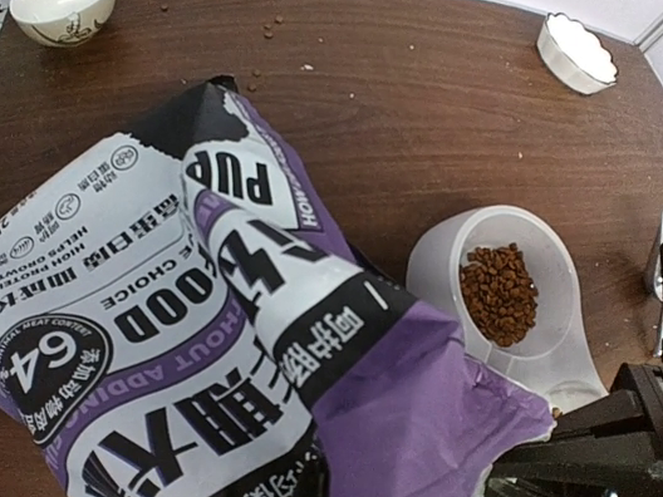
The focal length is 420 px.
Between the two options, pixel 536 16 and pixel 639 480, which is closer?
pixel 639 480

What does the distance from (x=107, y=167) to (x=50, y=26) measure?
255mm

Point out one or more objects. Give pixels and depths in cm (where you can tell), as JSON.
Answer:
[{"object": "white scalloped dish", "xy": [576, 52]}, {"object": "dark tabletop", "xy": [417, 109], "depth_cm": 42.4}, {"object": "grey double bowl", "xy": [436, 266], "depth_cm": 32.3}, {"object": "crumpled purple bag", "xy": [229, 373]}]

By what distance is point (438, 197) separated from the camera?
1.280 feet

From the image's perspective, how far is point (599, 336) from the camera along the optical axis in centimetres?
38.2

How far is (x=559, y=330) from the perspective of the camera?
32.1 centimetres

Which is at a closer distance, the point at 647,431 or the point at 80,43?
the point at 647,431

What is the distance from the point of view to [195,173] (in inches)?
6.21

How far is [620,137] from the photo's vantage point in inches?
20.25

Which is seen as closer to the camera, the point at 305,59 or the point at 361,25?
the point at 305,59

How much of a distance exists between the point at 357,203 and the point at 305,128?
8.8 cm

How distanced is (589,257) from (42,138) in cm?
57.6

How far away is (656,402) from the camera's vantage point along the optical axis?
129 mm

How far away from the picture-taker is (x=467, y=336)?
29.6 cm

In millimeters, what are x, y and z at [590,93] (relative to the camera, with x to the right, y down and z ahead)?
(383, -231, 517)

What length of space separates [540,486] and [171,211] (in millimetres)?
199

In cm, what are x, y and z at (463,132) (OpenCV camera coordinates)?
(14.2, -12.5, 42.8)

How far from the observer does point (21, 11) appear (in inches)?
11.96
